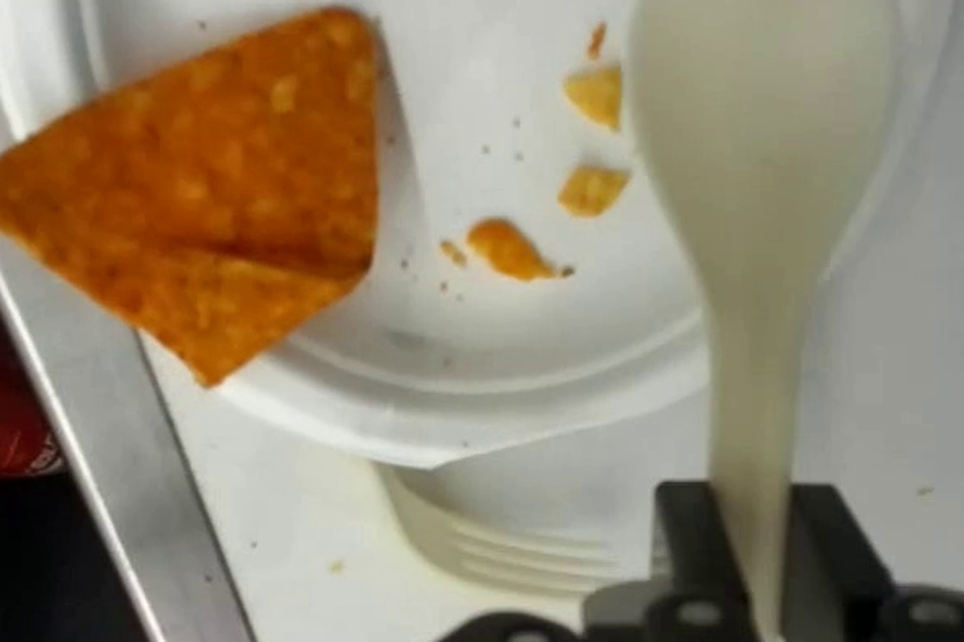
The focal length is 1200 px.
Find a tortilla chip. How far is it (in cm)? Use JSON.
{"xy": [186, 197], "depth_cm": 17.5}
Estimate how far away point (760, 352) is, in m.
0.17
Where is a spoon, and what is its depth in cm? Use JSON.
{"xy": [767, 15], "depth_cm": 16.5}
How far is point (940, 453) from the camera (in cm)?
27.0
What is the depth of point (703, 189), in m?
0.17
